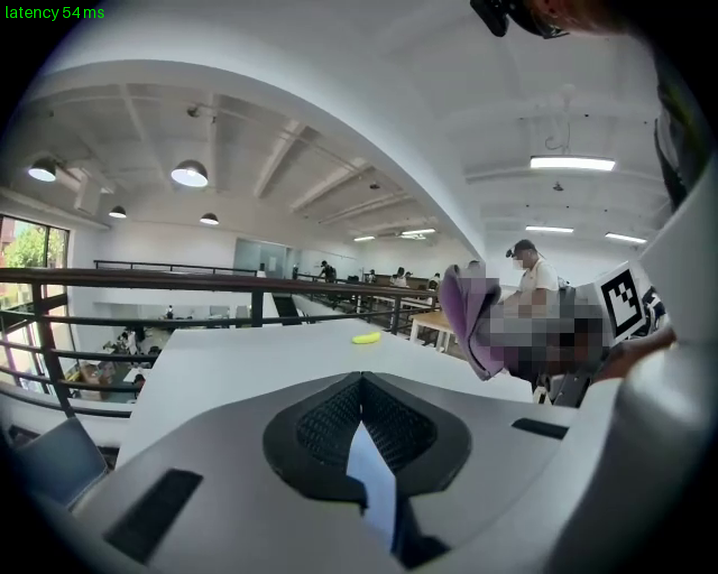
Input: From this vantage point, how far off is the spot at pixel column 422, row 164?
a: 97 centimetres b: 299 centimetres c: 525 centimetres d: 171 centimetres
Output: d
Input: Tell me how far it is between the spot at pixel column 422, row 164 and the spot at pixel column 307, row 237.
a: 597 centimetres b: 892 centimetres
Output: a
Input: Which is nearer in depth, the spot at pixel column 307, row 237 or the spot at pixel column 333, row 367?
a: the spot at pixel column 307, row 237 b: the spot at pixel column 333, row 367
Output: b
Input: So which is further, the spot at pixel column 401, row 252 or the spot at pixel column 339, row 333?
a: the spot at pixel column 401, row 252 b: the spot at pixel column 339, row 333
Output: a
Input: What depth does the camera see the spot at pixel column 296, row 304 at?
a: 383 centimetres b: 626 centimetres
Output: b
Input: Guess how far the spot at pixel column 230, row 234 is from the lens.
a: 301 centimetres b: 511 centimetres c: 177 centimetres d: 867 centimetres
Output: b
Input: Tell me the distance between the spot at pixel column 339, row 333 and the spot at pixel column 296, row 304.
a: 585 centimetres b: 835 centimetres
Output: a
